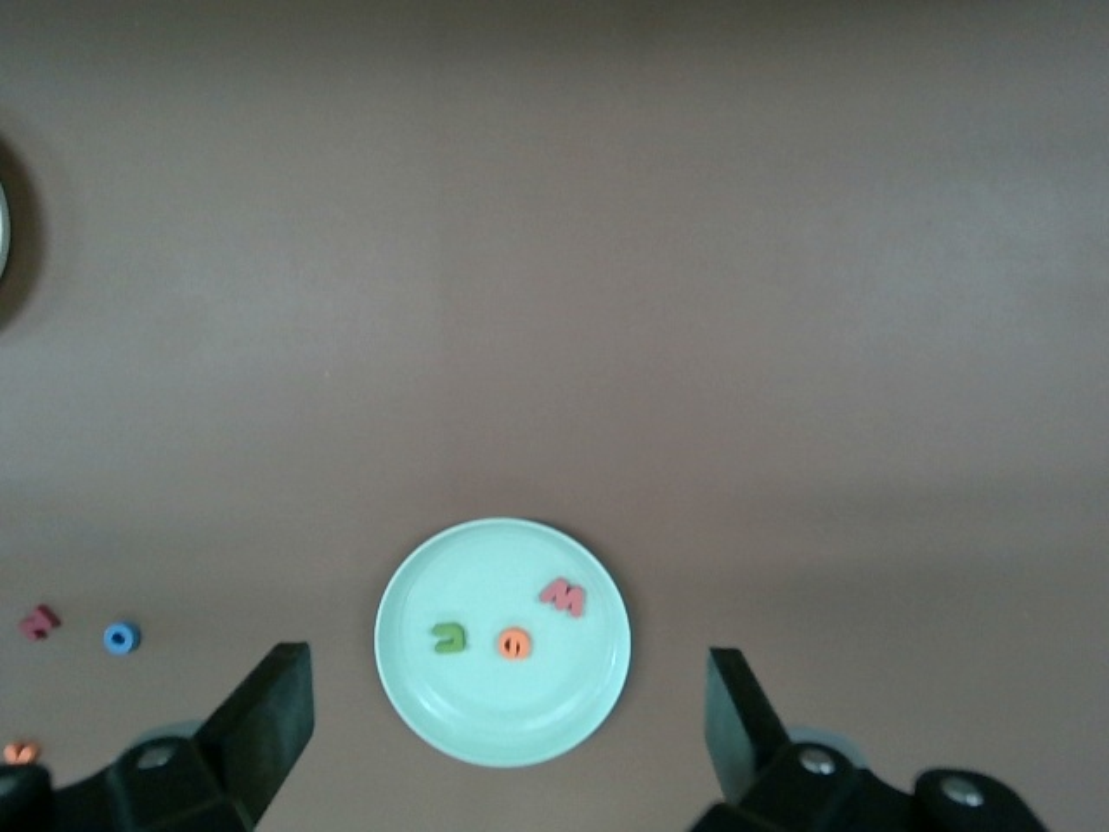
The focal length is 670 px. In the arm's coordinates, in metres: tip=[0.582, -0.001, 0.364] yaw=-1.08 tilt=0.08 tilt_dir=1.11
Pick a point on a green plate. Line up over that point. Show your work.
Green plate: at (503, 721)
Spot straight below the gripper: (562, 470)
Offset right in the picture ≈ -0.050 m
Offset up in the picture ≈ -0.202 m
Picture right, in the arm's axes = (cos(yaw), sin(yaw)) = (cos(-1.08), sin(-1.08)) = (0.471, -0.882)
Picture up, in the arm's axes = (-sin(yaw), cos(yaw)) = (0.882, 0.471)
Move = offset right * picture right + offset up * picture up = -0.050 * (0.471, -0.882) + (-0.202) * (0.882, 0.471) = (-0.202, -0.051) m
New position = tip + move = (0.582, -0.001) + (-0.202, -0.051) = (0.380, -0.052) m
Distance to move = sqrt((-0.202)^2 + (-0.051)^2) = 0.208 m
Lined up before the move (within 0.02 m)? 0.208 >= 0.02, so no
